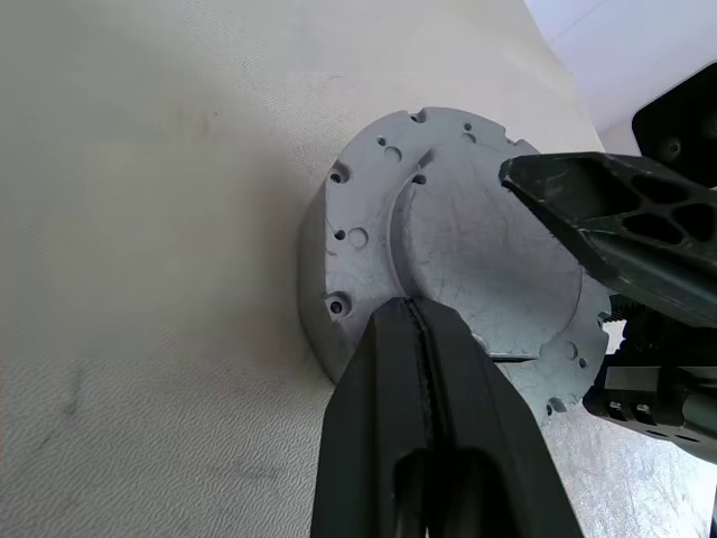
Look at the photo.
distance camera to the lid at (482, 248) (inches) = 4.5
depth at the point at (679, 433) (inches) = 4.5
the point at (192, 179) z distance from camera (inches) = 4.6
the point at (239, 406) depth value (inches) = 4.1
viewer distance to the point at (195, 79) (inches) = 5.1
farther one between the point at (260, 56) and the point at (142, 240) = point at (260, 56)
